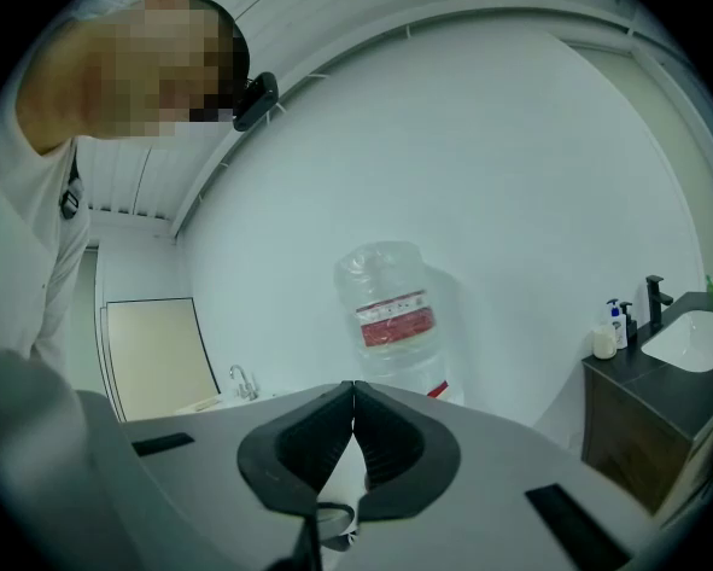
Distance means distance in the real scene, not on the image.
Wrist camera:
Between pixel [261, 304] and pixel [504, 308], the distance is 45.3 in.
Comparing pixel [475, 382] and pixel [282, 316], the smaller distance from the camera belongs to pixel [475, 382].
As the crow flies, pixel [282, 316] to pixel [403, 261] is 28.3 in.
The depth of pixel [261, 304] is 39.1 in.
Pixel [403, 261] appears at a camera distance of 17.6 in.
